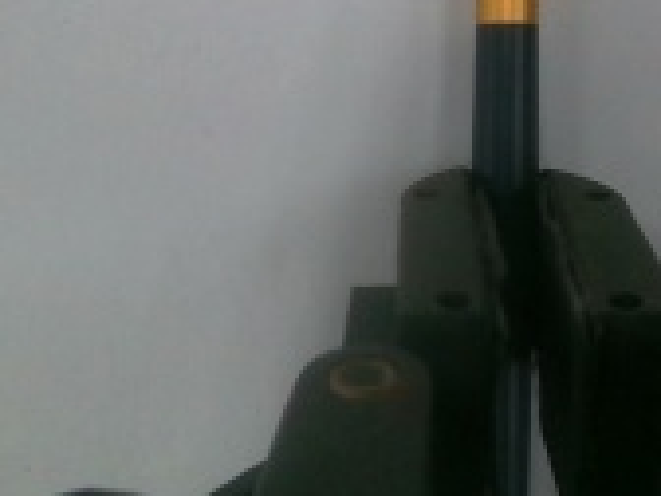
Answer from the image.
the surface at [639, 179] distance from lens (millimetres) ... 106
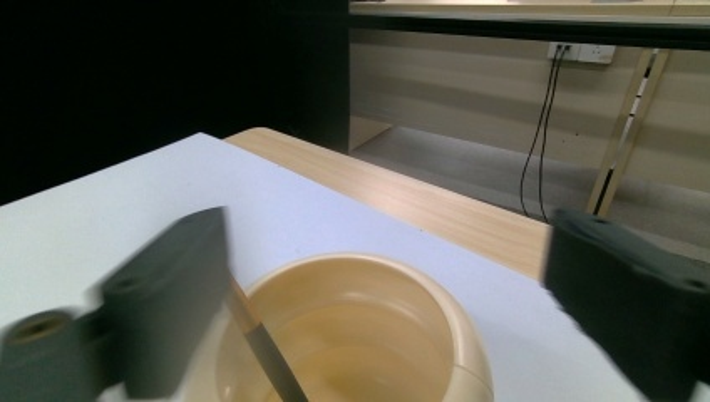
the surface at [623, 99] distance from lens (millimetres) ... 1085
